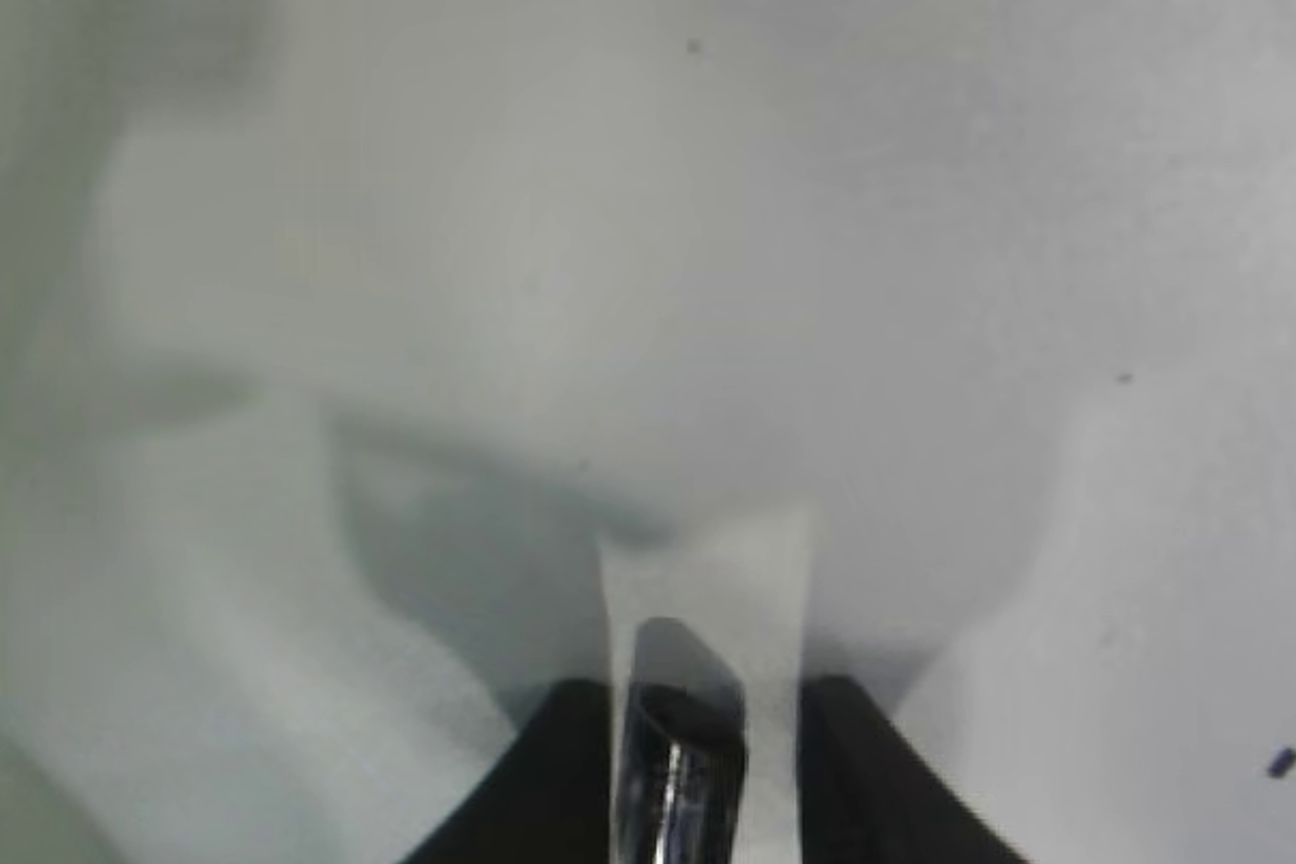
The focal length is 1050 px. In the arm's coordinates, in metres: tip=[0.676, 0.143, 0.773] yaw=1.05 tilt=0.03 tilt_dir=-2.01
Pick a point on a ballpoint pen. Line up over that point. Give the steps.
Ballpoint pen: at (664, 860)
Where the gripper would land: (708, 756)
Error right in the picture: about -0.004 m
Error up in the picture: about -0.003 m
Picture right, in the arm's axes = (cos(yaw), sin(yaw)) = (cos(1.05), sin(1.05)) = (0.498, 0.867)
Picture up, in the arm's axes = (-sin(yaw), cos(yaw)) = (-0.867, 0.498)
Move = error right * picture right + error up * picture up = -0.004 * (0.498, 0.867) + (-0.003) * (-0.867, 0.498) = (0.001, -0.005) m
Goal = tip + move = (0.676, 0.143) + (0.001, -0.005) = (0.677, 0.138) m
Length of the move = sqrt(0.001^2 + (-0.005)^2) = 0.005 m
Already lined up (within 0.02 m)? 0.005 < 0.02, so yes
